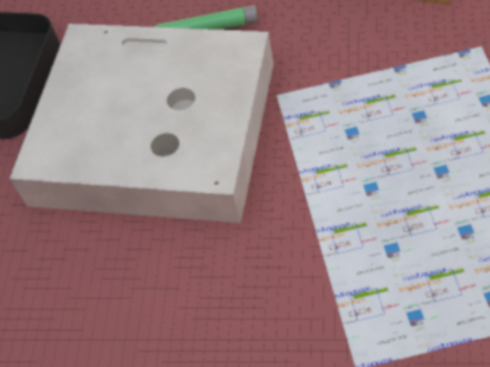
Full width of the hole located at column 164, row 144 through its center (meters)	0.027 m
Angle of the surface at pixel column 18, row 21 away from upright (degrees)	0°
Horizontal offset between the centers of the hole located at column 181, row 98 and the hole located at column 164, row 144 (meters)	0.053 m
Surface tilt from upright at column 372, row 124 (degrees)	90°
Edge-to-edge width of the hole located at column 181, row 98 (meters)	0.027 m
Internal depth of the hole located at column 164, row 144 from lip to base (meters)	0.029 m
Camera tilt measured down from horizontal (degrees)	55°
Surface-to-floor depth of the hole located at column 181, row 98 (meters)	0.018 m
